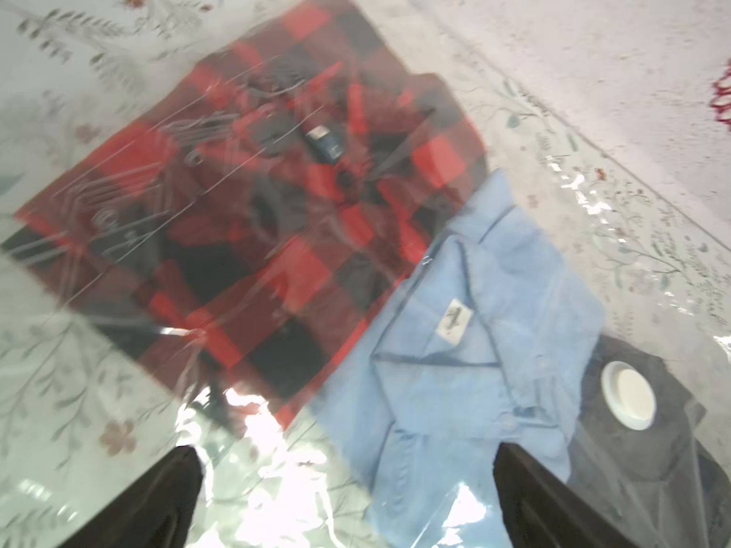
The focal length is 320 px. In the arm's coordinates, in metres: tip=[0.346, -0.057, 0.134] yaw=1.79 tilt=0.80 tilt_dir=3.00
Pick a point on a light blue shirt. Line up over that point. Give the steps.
Light blue shirt: at (419, 405)
Going straight down, the gripper lands at: (291, 415)
Offset right in the picture ≈ 0.096 m
Offset up in the picture ≈ 0.002 m
Picture right, in the arm's axes = (cos(yaw), sin(yaw)) = (cos(1.79), sin(1.79)) = (-0.217, 0.976)
Picture up, in the arm's axes = (-sin(yaw), cos(yaw)) = (-0.976, -0.217)
Move = offset right · picture right + offset up · picture up = 0.096 · (-0.217, 0.976) + 0.002 · (-0.976, -0.217) = (-0.023, 0.093) m
Goal = tip + move = (0.346, -0.057) + (-0.023, 0.093) = (0.323, 0.036) m
Length of the move = √((-0.023)² + 0.093²) = 0.096 m
Already lined up (within 0.02 m)? 0.096 ≥ 0.02, so no
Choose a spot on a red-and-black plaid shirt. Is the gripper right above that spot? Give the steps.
Red-and-black plaid shirt: at (246, 221)
Going straight down, the gripper lands at: (291, 415)
Offset right in the picture ≈ -0.039 m
Offset up in the picture ≈ 0.121 m
Picture right, in the arm's axes = (cos(yaw), sin(yaw)) = (cos(1.79), sin(1.79)) = (-0.217, 0.976)
Picture up, in the arm's axes = (-sin(yaw), cos(yaw)) = (-0.976, -0.217)
Move = offset right · picture right + offset up · picture up = -0.039 · (-0.217, 0.976) + 0.121 · (-0.976, -0.217) = (-0.110, -0.064) m
Goal = tip + move = (0.346, -0.057) + (-0.110, -0.064) = (0.236, -0.121) m
Length of the move = √((-0.110)² + (-0.064)²) = 0.127 m
Lined up (within 0.02 m)? 0.127 ≥ 0.02, so no
